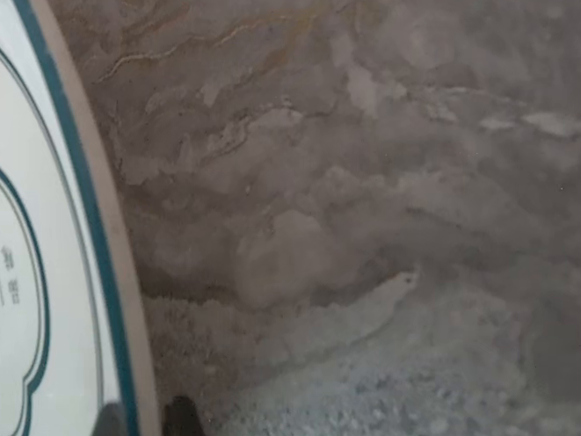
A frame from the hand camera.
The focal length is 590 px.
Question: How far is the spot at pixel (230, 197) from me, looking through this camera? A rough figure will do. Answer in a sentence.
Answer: The distance between the lens and the spot at pixel (230, 197) is 137 mm.

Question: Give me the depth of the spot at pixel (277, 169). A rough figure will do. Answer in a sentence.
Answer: The distance from the camera to the spot at pixel (277, 169) comes out to 131 mm.

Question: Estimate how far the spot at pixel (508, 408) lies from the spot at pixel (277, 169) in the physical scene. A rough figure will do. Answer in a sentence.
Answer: The 3D distance between the spot at pixel (277, 169) and the spot at pixel (508, 408) comes to 55 mm.

